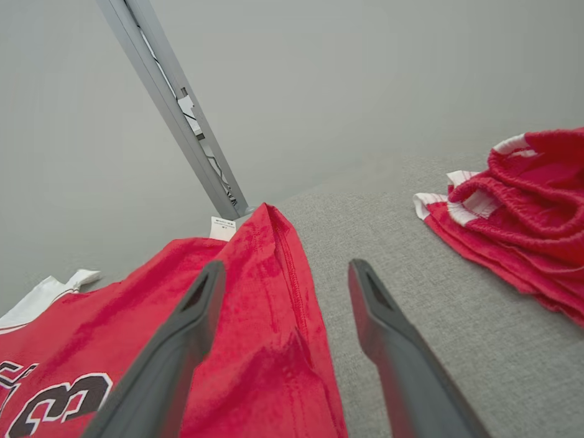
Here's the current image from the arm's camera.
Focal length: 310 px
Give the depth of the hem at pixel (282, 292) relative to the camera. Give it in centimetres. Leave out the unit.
21.5
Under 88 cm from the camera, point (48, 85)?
Yes
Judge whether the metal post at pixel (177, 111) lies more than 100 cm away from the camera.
No
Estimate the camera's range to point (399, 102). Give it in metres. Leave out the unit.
0.588
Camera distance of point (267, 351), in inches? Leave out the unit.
6.0
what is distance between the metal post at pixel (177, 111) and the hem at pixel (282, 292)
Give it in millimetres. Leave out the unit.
453
